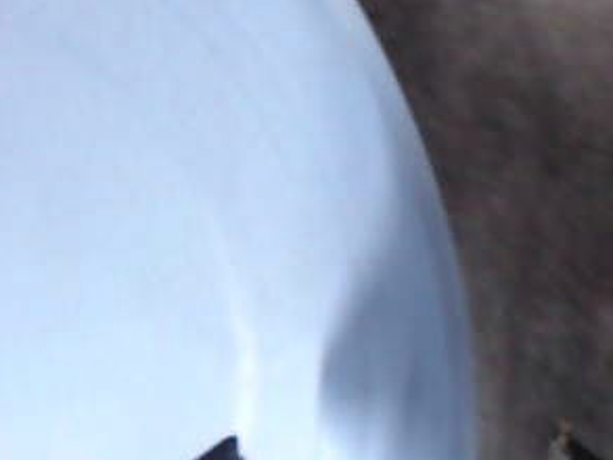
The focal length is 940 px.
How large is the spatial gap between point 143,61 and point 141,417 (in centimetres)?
5.5

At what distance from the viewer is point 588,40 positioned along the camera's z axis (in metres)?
0.125

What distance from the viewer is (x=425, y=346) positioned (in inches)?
5.32

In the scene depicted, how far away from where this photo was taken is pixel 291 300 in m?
0.141

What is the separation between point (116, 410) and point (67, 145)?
0.042 metres

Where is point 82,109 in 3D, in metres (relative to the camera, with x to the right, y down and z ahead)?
(-0.034, -0.018, 0.150)

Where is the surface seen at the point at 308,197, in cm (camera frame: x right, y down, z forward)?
(0.0, -0.5, 13.8)

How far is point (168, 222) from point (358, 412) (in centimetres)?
4.1

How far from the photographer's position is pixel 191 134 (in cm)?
14.4

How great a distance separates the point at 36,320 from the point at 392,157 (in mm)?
65

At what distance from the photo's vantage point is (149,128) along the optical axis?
146mm

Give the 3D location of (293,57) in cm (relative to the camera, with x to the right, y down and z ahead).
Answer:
(-0.2, -2.5, 13.7)

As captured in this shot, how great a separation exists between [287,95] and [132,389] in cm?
5.3

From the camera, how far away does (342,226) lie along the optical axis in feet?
0.450

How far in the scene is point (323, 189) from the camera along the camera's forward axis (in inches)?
5.40

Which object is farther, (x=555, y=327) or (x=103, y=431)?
(x=103, y=431)

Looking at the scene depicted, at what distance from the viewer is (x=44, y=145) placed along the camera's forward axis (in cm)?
15.3

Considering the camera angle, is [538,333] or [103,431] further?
[103,431]

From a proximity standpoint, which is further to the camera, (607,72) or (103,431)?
(103,431)

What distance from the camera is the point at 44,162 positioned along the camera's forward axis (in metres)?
0.153

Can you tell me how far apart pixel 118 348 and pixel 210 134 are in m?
0.037
